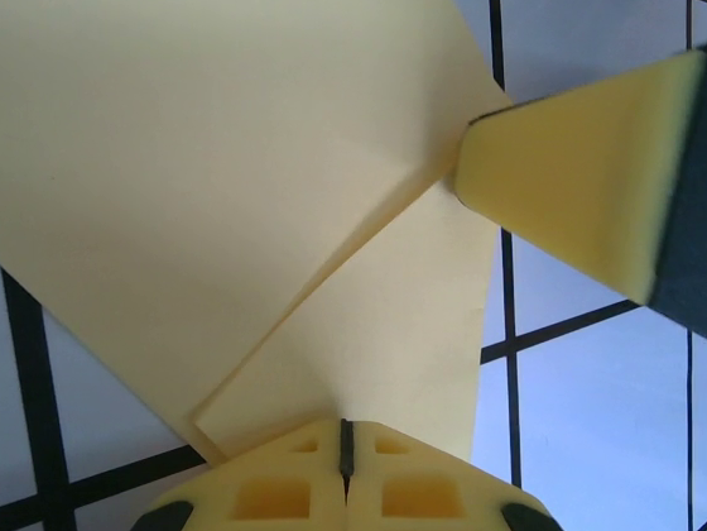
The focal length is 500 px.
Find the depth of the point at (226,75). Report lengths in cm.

about 8.1 cm

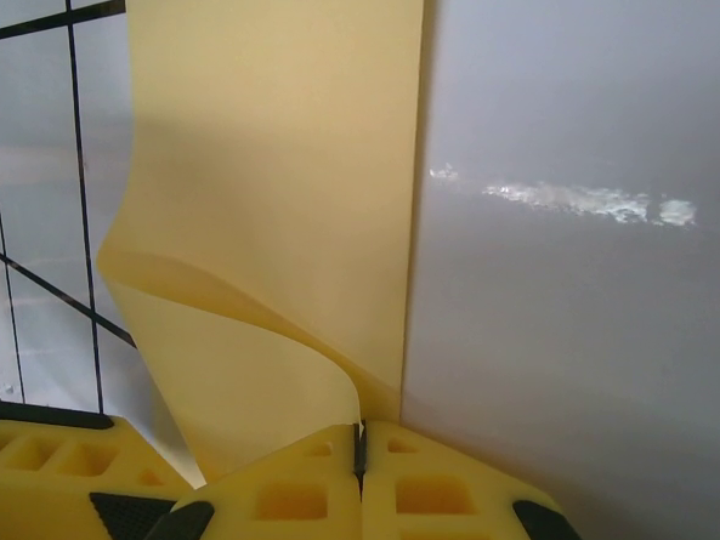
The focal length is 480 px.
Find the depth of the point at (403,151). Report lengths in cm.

about 8.0 cm

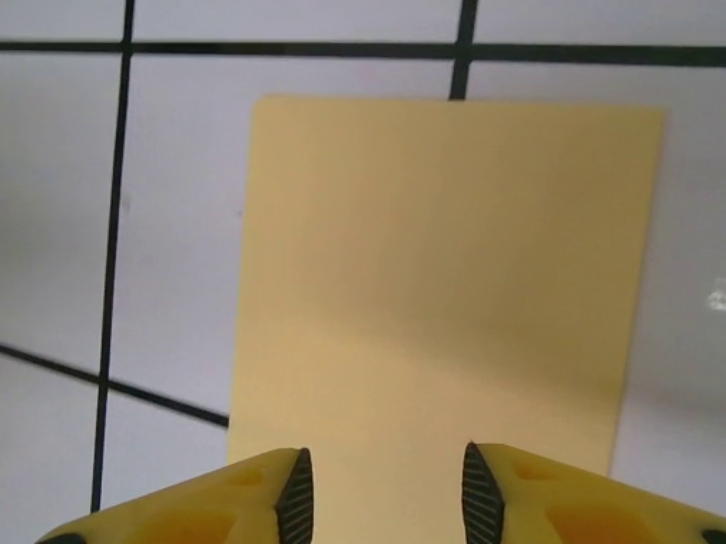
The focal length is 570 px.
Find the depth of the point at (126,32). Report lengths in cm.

about 16.3 cm

